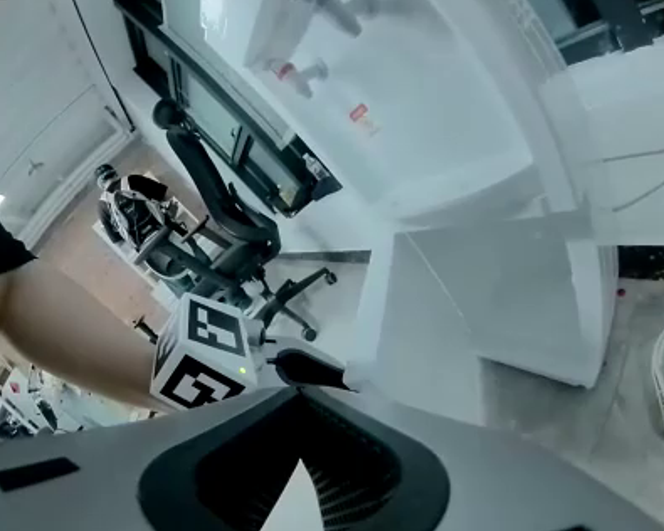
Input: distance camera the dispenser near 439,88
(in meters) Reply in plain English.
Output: Relative to the camera, the dispenser near 439,88 sits at a depth of 0.21 m.
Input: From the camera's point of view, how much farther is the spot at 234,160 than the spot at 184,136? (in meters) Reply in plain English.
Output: The front-to-back separation from the spot at 184,136 back to the spot at 234,160 is 1.34 m.
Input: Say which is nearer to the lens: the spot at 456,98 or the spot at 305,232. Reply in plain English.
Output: Comparing the spot at 456,98 and the spot at 305,232, the smaller distance from the camera belongs to the spot at 456,98.
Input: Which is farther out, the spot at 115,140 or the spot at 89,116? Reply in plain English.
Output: Of the two, the spot at 115,140 and the spot at 89,116, the farther is the spot at 115,140.
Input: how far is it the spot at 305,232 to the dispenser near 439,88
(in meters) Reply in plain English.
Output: Between the spot at 305,232 and the dispenser near 439,88, the distance is 1.44 m.
